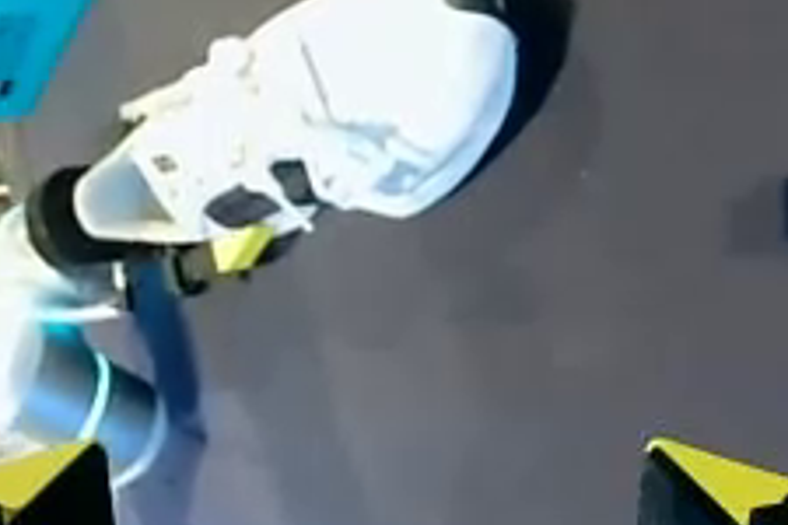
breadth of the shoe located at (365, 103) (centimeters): 9.0
